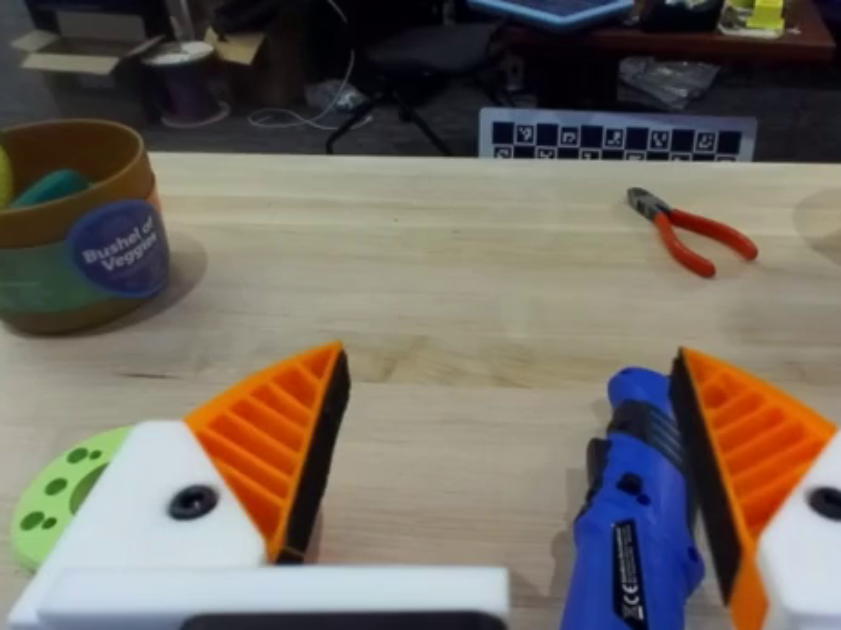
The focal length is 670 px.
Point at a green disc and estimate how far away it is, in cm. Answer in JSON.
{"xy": [55, 494], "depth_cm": 31.8}
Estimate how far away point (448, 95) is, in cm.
333.1
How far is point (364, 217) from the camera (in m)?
0.562
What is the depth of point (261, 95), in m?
3.311
